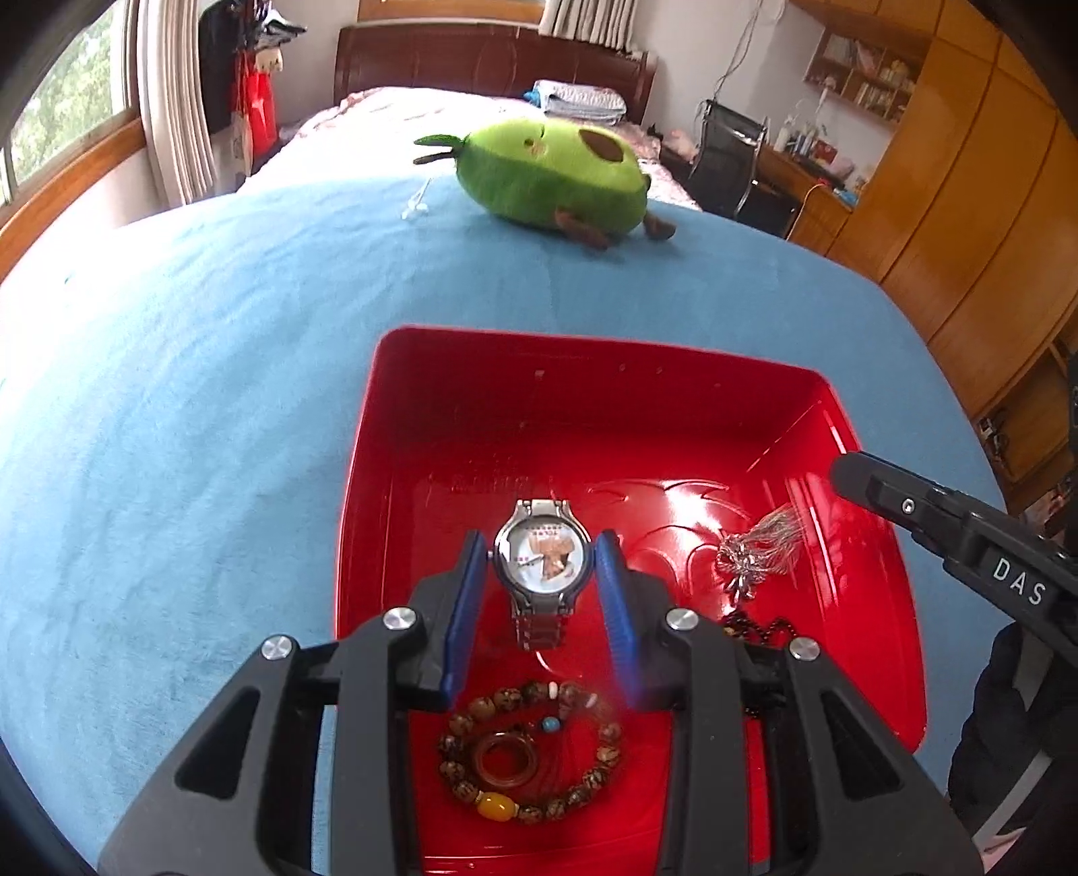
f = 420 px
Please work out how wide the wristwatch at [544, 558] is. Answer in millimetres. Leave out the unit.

27

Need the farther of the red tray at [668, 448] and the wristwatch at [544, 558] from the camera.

red tray

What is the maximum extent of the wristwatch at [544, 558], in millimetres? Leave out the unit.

39

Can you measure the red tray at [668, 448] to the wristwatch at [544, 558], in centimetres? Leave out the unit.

15.0

